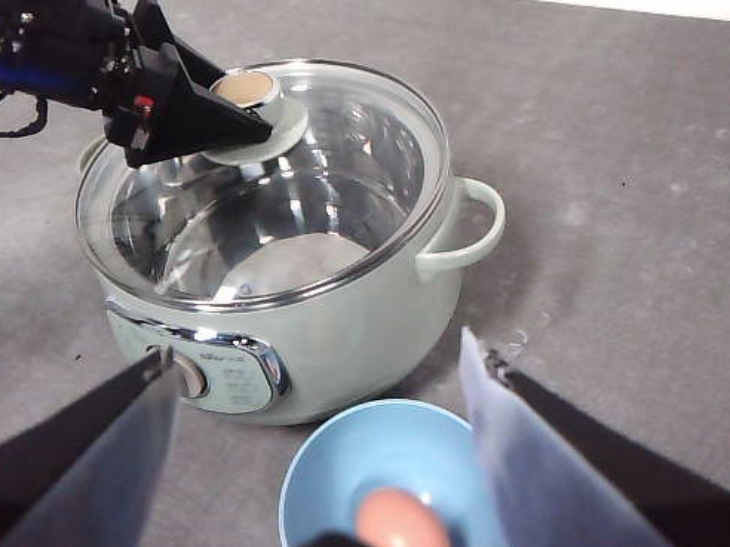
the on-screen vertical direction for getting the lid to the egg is down
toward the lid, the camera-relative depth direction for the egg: farther
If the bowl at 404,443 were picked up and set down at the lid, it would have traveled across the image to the left.
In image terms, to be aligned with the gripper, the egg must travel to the left.
